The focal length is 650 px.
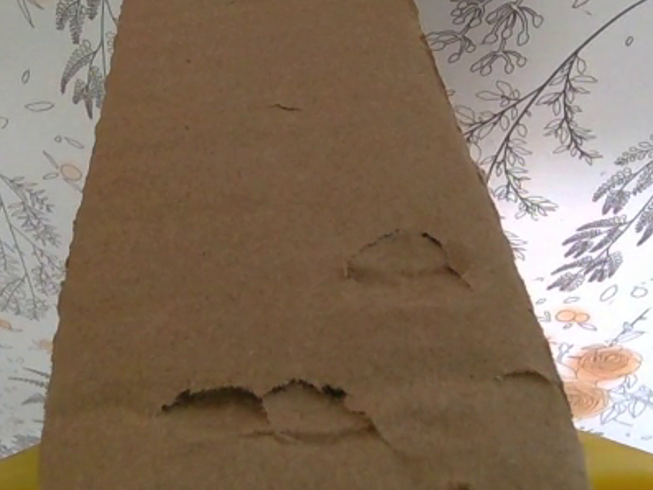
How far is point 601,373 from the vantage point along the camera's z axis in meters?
0.31

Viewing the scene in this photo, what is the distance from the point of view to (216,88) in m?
0.09

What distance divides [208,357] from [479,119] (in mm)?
166

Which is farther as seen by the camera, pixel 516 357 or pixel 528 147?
pixel 528 147

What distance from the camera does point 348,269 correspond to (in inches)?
2.79

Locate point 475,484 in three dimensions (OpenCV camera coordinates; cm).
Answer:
(1.3, 2.0, 5.7)

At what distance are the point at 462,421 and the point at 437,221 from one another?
2.4 centimetres

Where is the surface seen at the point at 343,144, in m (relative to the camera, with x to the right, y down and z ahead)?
(0.002, -0.013, 0.084)

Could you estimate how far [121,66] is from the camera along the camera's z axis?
99 mm

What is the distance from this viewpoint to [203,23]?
0.11 meters

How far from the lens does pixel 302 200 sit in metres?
0.08

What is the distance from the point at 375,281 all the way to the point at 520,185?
17.3 centimetres

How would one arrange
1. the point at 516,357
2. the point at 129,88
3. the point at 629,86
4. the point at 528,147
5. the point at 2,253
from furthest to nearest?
the point at 2,253 → the point at 528,147 → the point at 629,86 → the point at 129,88 → the point at 516,357

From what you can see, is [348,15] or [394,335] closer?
[394,335]

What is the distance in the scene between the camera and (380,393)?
0.06 metres

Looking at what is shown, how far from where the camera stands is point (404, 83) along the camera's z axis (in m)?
0.09

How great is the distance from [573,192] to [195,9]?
0.532 feet

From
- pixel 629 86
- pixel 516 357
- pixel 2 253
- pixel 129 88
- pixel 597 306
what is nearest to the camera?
pixel 516 357

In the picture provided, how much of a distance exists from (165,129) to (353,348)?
0.04 meters

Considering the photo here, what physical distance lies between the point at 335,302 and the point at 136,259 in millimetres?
24

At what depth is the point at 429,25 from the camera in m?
0.19

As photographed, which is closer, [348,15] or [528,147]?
[348,15]

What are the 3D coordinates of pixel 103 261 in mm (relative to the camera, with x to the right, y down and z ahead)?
(-26, 2, 73)
